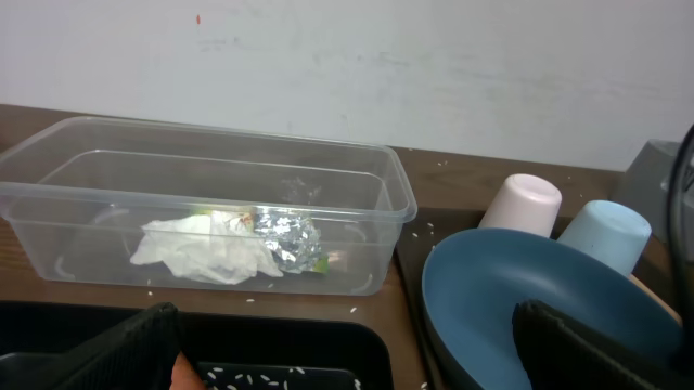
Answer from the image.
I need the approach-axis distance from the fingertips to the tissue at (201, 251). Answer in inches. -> Still 6.1 in.
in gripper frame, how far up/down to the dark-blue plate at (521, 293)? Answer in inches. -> It's 6.3 in down.
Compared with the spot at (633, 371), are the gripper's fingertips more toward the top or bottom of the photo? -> The gripper's fingertips are nearer the top of the photo than the spot at (633, 371).
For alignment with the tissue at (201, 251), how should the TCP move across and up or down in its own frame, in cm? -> It's 11.4 cm to the left and 8.6 cm down.
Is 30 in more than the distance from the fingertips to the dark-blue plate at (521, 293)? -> yes
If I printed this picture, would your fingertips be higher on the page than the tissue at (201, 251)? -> No.
